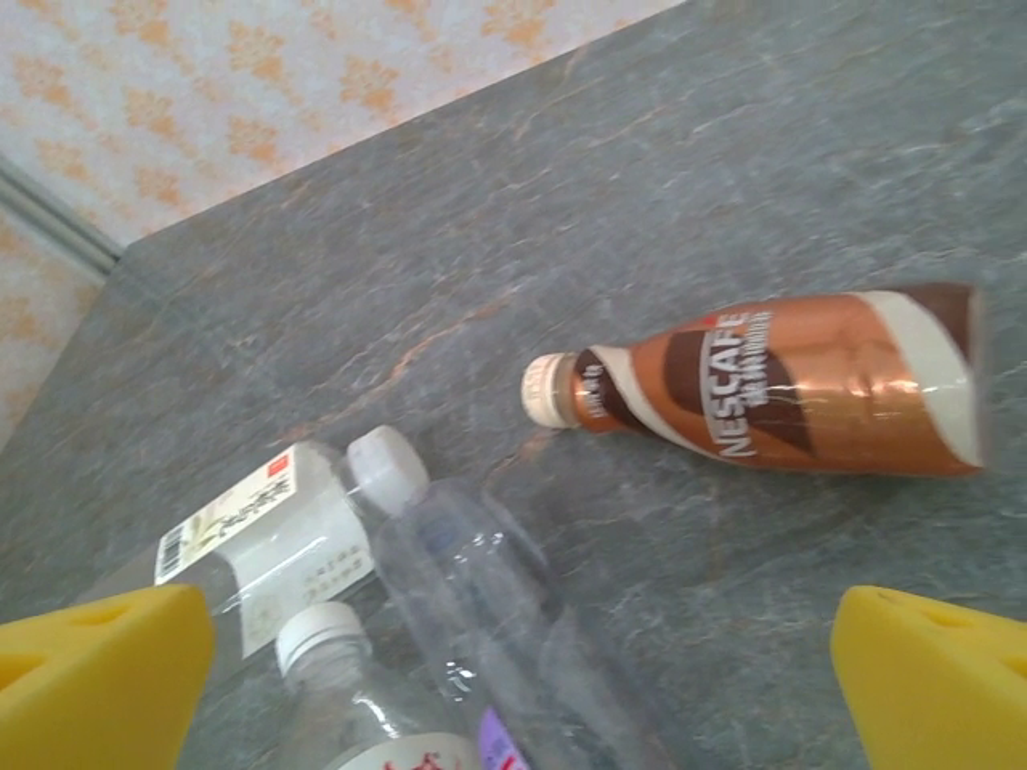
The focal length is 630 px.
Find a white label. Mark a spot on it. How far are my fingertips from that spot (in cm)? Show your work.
Where the fingertips would meet: pixel (522, 615), depth ≈ 9.3 cm
White label: pixel (268, 485), depth ≈ 28.4 cm
Forward = object depth - fingertip depth = 28.4 - 9.3 = 19.1 cm
Right of the fingertips ≈ -11.5 cm
Down from the fingertips ≈ 1.3 cm
Straight-line distance = sqrt(forward^2 + right^2 + down^2) = sqrt(19.1^2 + (-11.5)^2 + 1.3^2) = 22.3 cm
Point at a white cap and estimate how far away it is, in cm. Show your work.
Position in the image: (387, 466)
Opposite edges: (361, 491), (411, 446)
Size in the image = sqrt((411 - 361)^2 + (491 - 446)^2) = 67 px
Physical size ≈ 3.1 cm
Depth = focal length * physical size / size in the image = 630 * 3.1 / 67 = 29.1 cm
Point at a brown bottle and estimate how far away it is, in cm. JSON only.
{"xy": [857, 384], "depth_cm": 17.5}
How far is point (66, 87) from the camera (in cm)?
57.0
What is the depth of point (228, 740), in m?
0.279
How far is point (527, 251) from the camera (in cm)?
37.0
